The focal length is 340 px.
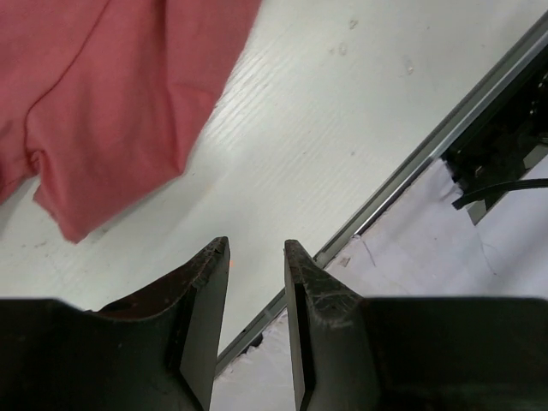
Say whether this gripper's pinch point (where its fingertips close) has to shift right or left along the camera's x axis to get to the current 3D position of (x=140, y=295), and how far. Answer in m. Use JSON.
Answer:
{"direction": "left", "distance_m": 0.027}

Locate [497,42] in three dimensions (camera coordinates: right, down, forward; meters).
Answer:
(0.169, -0.122, 0.243)

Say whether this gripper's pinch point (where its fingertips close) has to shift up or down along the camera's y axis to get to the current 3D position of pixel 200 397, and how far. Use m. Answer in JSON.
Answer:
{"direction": "down", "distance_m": 0.032}

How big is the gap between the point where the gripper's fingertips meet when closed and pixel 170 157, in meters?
0.070

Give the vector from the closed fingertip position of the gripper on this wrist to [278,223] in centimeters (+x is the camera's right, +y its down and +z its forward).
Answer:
(1.3, -0.6, 8.8)

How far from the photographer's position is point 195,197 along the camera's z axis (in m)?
0.206

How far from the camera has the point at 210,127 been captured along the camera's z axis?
19.2 centimetres

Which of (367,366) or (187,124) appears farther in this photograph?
(187,124)

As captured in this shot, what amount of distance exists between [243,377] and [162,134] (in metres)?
0.218

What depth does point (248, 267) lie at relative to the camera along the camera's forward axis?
0.801 ft

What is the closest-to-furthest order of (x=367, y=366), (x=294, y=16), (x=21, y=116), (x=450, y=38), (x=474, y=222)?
(x=367, y=366) < (x=21, y=116) < (x=294, y=16) < (x=450, y=38) < (x=474, y=222)

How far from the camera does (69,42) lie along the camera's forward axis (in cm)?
14.7

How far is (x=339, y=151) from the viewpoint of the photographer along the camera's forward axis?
0.760 ft

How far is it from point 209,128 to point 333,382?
16.7cm

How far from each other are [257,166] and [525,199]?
295mm

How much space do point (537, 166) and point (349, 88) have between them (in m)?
0.235

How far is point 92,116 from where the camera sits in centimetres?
15.4

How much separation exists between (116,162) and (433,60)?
0.214 meters

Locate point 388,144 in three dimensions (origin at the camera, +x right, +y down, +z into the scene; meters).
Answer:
(0.088, -0.047, 0.245)

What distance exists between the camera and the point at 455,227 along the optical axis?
12.30 inches

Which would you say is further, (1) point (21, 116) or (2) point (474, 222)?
(2) point (474, 222)

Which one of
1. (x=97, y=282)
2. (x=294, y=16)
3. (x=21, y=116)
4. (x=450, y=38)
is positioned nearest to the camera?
(x=21, y=116)

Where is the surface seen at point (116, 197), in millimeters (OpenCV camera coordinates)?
(-75, -6, 166)

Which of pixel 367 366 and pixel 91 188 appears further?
pixel 91 188

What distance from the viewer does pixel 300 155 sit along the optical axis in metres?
0.221

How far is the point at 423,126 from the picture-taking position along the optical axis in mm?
250

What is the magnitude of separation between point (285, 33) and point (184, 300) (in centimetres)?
16.2
